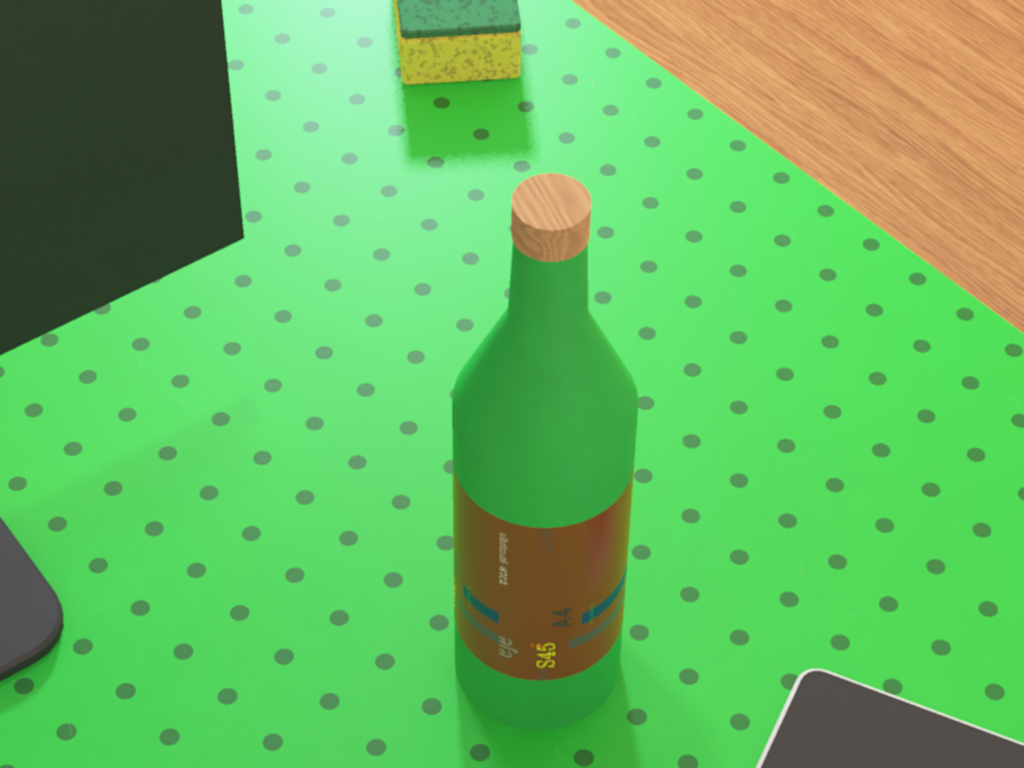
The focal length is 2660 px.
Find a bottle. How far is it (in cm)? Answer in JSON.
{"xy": [542, 481], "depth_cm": 106.1}
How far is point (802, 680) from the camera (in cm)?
120.8
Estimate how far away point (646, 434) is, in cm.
131.2
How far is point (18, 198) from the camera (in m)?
1.134
